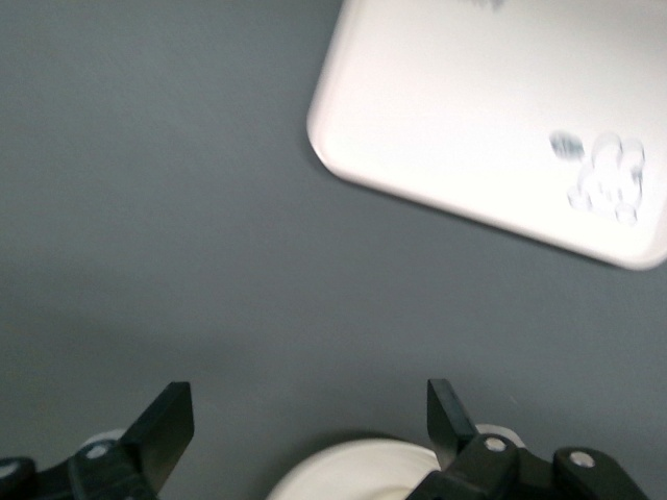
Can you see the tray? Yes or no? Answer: yes
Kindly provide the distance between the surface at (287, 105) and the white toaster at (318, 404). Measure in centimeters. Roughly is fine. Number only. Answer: no white toaster visible
